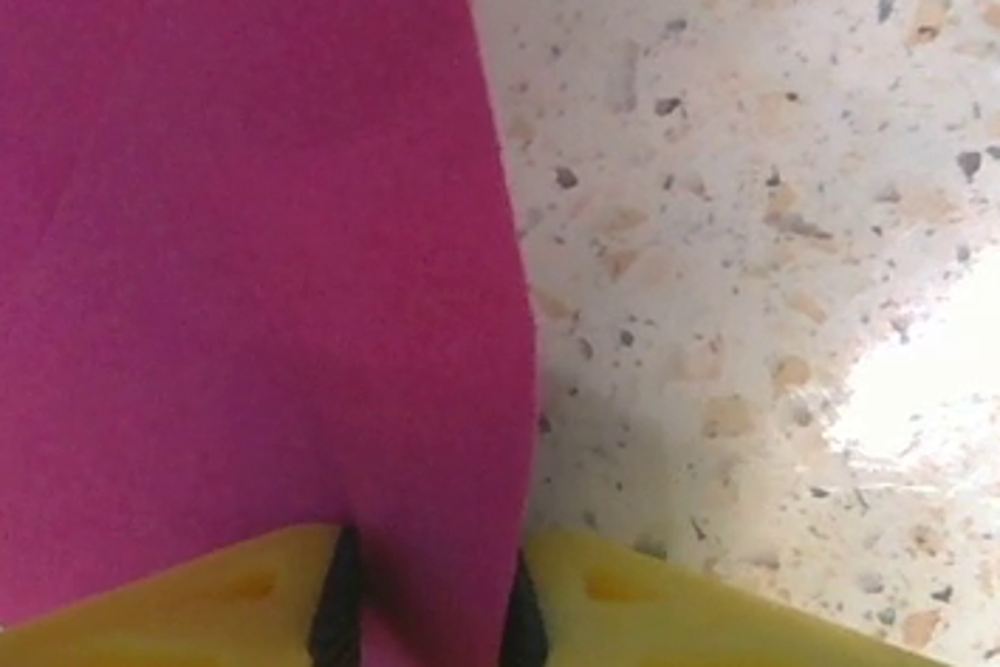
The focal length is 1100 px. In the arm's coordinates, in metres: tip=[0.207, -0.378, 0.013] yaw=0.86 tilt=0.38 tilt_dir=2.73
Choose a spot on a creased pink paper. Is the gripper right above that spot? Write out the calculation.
Creased pink paper: at (77, 63)
Spot straight below the gripper: (430, 580)
Gap right in the image: about -0.028 m
Gap up in the image: about 0.045 m
Image right, in the arm's axes = (cos(yaw), sin(yaw)) = (cos(0.86), sin(0.86)) = (0.652, 0.758)
Image up, in the arm's axes = (-sin(yaw), cos(yaw)) = (-0.758, 0.652)
Move = gap right * image right + gap up * image up = -0.028 * (0.652, 0.758) + 0.045 * (-0.758, 0.652) = (-0.052, 0.008) m
Goal = tip + move = (0.207, -0.378) + (-0.052, 0.008) = (0.155, -0.370) m
Distance to move = sqrt((-0.052)^2 + 0.008^2) = 0.053 m
Lined up (within 0.02 m)? 0.053 >= 0.02, so no
